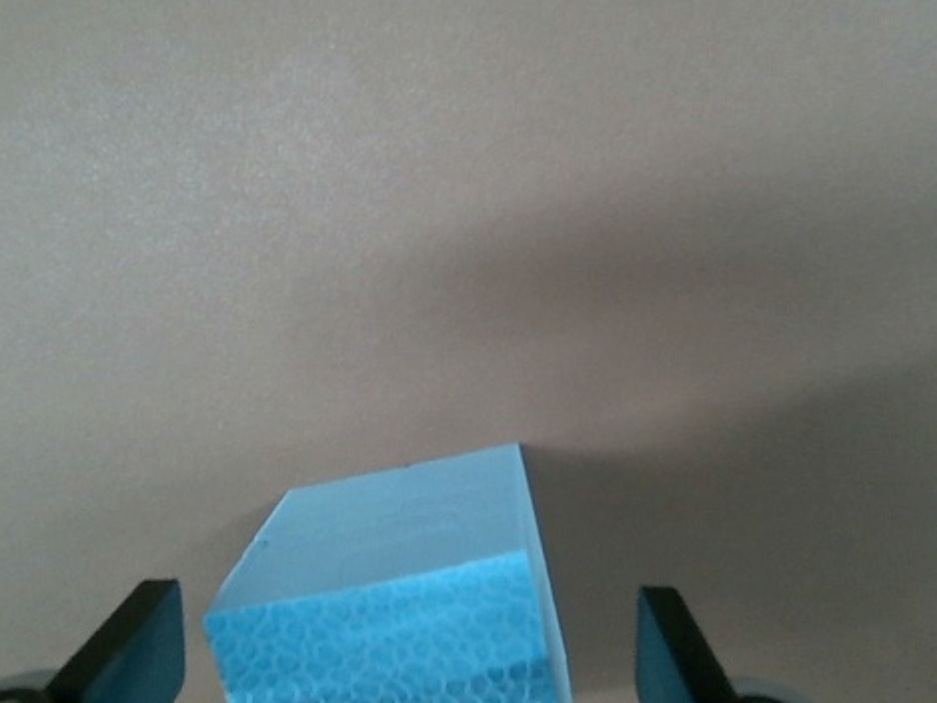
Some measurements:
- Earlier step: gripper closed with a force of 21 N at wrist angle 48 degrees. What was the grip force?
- The grip force was 21 N.
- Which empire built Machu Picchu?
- The Inca Empire
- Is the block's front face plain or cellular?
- Cellular
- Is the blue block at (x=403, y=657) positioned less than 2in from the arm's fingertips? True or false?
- True.
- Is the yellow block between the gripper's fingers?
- Yes, but it's blue, not yellow
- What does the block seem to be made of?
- Plastic foam
